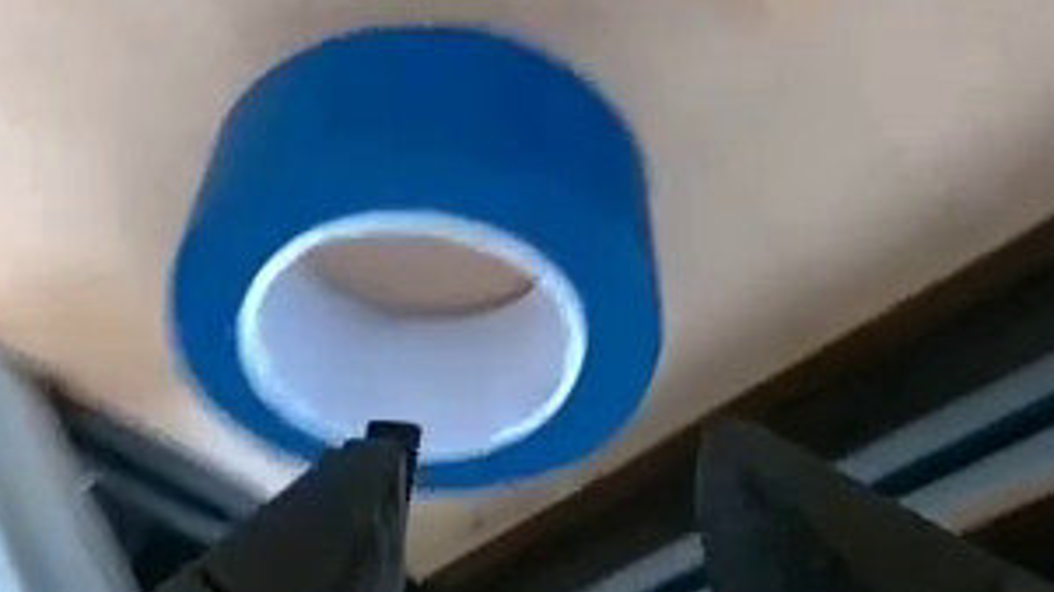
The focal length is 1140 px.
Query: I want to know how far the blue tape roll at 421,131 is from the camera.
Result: 134 mm
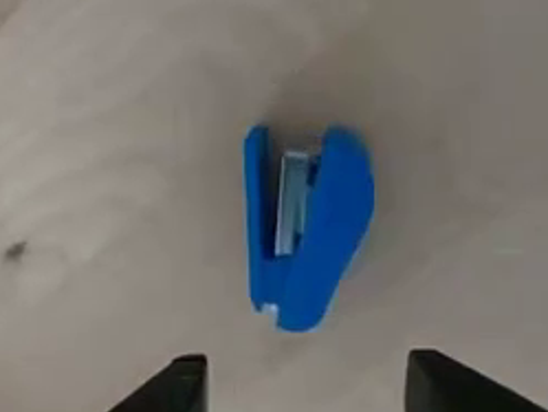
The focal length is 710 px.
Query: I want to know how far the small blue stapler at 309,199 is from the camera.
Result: 133 mm
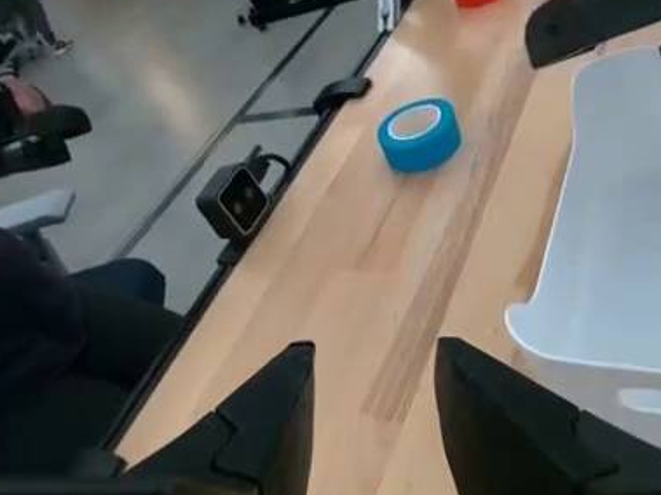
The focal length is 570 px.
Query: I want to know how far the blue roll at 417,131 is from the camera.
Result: 436 mm
